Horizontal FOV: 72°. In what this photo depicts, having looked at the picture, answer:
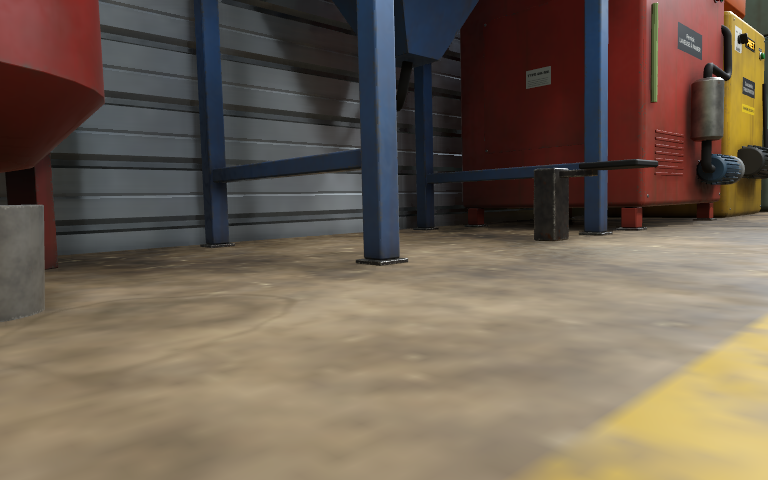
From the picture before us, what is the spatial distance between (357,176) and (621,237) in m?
0.754

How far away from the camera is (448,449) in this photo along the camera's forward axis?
195 mm

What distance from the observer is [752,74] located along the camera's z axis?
203.4 cm

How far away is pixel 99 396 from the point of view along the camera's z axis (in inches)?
10.19

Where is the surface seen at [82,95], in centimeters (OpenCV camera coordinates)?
(-37.3, -17.9, 66.0)

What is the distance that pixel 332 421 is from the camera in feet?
0.729

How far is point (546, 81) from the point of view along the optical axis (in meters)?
1.498

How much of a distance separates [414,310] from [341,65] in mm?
1229

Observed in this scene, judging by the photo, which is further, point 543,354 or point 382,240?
point 382,240

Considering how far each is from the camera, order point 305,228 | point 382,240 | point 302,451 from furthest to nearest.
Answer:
point 305,228, point 382,240, point 302,451

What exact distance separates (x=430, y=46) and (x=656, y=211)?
52.72 inches

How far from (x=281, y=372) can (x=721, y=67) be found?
192.8cm

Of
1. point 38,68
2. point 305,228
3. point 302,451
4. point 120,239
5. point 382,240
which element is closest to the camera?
point 302,451

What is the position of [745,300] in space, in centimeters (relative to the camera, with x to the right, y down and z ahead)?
(30.4, 5.1, 44.8)

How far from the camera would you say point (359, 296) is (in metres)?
0.514

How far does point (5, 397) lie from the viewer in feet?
0.856

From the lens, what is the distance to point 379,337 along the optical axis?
35.7 centimetres

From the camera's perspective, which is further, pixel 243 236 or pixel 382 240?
pixel 243 236

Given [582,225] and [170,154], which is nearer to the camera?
[170,154]

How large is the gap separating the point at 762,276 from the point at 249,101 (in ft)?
3.716

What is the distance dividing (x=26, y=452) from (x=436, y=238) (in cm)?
109.7

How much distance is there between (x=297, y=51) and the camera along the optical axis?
1.426 m

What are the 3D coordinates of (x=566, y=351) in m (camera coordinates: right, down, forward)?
(0.107, 0.066, 0.314)
